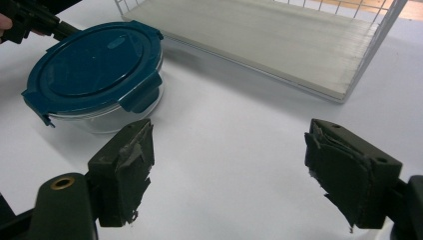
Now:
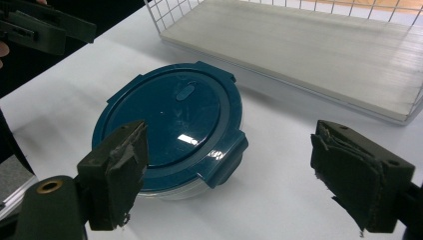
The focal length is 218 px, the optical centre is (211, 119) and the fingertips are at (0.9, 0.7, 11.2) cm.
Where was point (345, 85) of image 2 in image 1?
[296, 68]
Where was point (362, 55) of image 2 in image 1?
[312, 42]
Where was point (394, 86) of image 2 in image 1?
[336, 69]
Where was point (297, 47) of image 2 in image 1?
[256, 33]
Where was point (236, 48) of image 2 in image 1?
[198, 32]
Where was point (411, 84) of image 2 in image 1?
[349, 68]
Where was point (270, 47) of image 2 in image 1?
[231, 32]
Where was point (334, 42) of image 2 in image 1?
[289, 29]
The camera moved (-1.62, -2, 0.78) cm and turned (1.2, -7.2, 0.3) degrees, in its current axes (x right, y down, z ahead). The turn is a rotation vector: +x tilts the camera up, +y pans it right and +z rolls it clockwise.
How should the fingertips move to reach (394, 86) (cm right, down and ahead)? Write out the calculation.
Same point in image 1: (336, 69)
Lens distortion: small
With the camera's turn undone = (336, 69) rotated by (-1.2, 7.2, -0.3) degrees = (374, 69)
Parallax in x = 374 − 394 = -20 px
Pixels from centre = 374 − 211 = 163 px
Depth = (focal length × move right − pixels from centre × move ahead) ÷ parallax = (218 × (-1.62) − 163 × 0.78) ÷ (-20) = (-353.16 − 127.14) ÷ (-20) = -480.3 ÷ (-20) = 24.0 cm
Right of the camera ≈ 20.5 cm
Down from the camera ≈ -3.7 cm
From the fingertips = (right, down, depth) − fingertips = (20.5, -3.7, 24.0) − (0.9, 0.7, 11.2) = (19.6, -4.4, 12.8) cm
Between the fingers? no
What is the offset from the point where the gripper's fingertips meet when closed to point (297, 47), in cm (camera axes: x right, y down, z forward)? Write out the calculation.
Same point in image 1: (256, 33)
Lens distortion: small, but there's too little parallax to triangulate reliably
Depth by eye ≈ 30.2 cm
Right of the camera ≈ 12.1 cm
Down from the camera ≈ -10.1 cm
From the fingertips = (right, down, depth) − fingertips = (12.1, -10.1, 30.2) − (0.9, 0.7, 11.2) = (11.2, -10.8, 19.0) cm
Between the fingers? no
